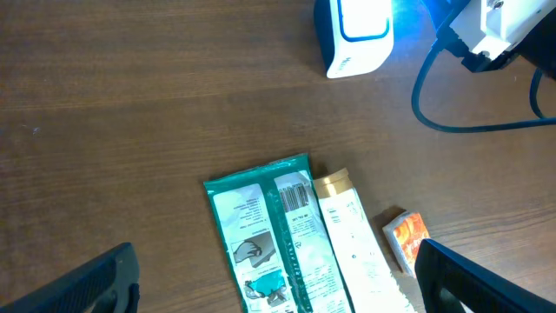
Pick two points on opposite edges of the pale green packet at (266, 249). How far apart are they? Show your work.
Real size ≈ 12.9 cm
Endpoints: (229, 260), (325, 232)
Size in pixels = √((325 - 229)² + (260 - 232)²) = 100 px
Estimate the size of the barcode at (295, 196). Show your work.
Real size ≈ 3.5 cm
Endpoints: (281, 201), (306, 193)
Size in pixels = √((306 - 281)² + (201 - 193)²) = 26 px
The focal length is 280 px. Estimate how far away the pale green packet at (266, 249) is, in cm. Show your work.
Depth = focal length · real size / size in pixels = 280 · 12.9 / 100 = 36.1 cm
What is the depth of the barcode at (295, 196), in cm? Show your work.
Depth = focal length · real size / size in pixels = 280 · 3.5 / 26 = 37.7 cm
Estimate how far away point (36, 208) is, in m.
0.320
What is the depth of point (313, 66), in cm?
42.3
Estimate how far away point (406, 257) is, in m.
0.379
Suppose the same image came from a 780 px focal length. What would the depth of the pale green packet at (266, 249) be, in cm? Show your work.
Depth = focal length · real size / size in pixels = 780 · 12.9 / 100 = 100.6 cm
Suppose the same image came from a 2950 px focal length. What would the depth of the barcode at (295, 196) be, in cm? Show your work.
Depth = focal length · real size / size in pixels = 2950 · 3.5 / 26 = 397.1 cm
